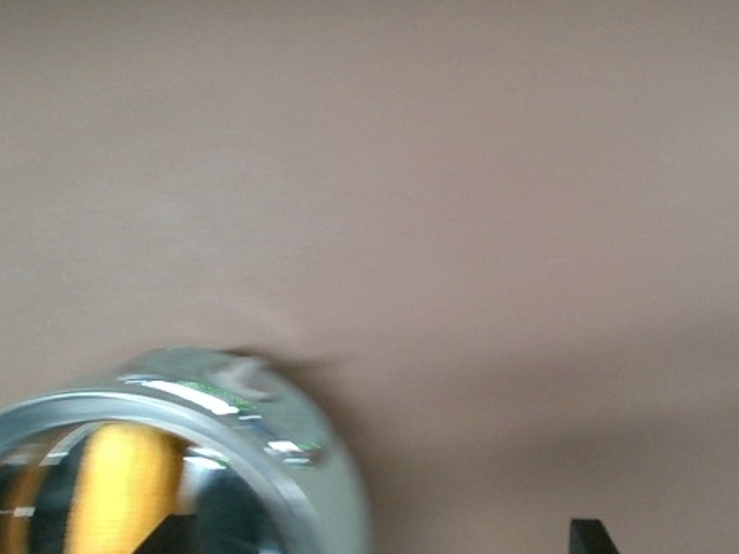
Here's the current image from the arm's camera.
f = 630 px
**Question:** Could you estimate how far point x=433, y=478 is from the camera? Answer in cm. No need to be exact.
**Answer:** 44cm

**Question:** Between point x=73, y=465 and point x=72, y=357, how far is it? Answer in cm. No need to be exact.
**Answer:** 10cm

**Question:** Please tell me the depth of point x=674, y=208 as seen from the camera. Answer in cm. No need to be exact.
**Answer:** 43cm

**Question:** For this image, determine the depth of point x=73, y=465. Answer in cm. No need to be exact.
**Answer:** 39cm

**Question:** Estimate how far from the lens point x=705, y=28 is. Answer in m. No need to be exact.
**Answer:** 0.43m

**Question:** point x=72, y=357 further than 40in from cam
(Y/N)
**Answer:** N

